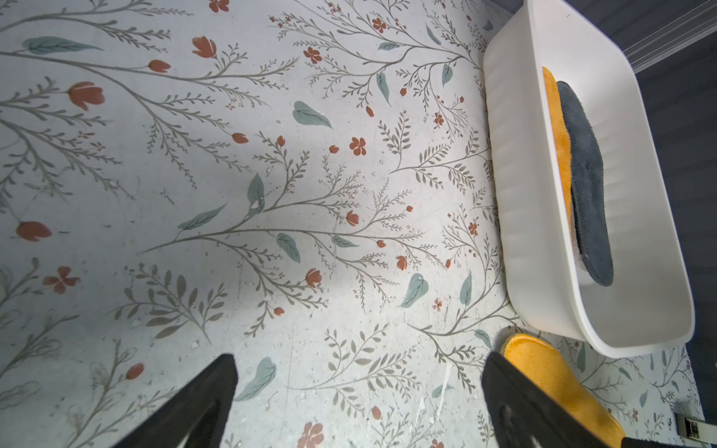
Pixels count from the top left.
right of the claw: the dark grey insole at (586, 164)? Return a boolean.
true
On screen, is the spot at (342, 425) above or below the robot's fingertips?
below
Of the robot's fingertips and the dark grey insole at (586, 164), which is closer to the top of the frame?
the dark grey insole at (586, 164)
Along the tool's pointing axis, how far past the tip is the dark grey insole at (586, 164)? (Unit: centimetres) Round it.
25
